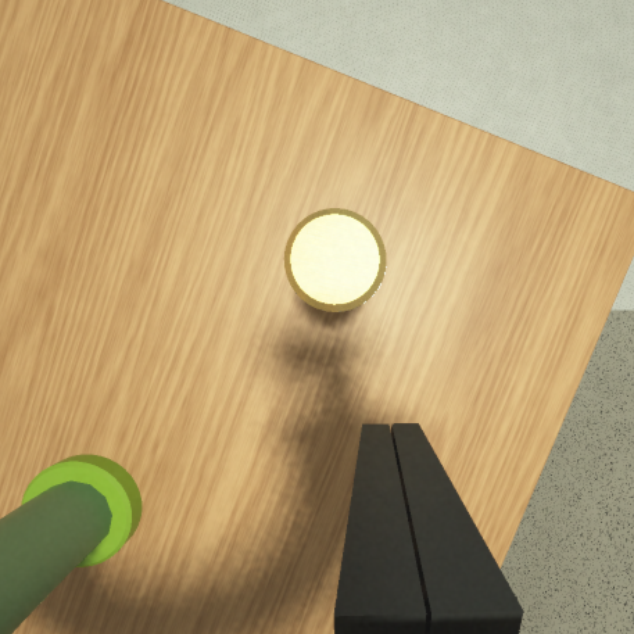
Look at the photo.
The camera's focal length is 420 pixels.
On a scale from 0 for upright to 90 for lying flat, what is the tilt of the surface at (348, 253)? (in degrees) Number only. 90
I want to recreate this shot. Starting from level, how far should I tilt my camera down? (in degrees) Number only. 85
